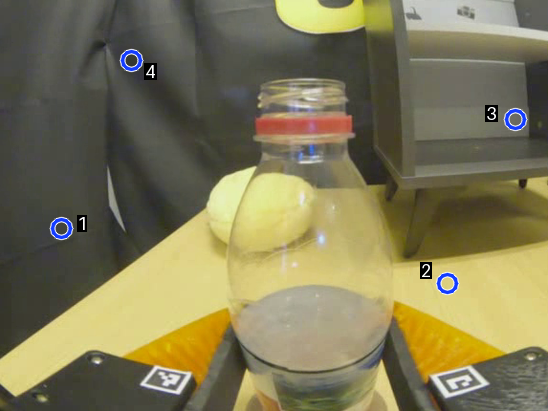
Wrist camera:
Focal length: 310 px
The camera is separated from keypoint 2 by 34.4 cm.
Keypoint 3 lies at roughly 51.9 cm from the camera.
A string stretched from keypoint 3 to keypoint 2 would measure 50.6 cm.
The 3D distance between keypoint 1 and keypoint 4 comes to 59.9 cm.
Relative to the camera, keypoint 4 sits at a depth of 77.9 cm.
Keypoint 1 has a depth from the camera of 66.8 cm.
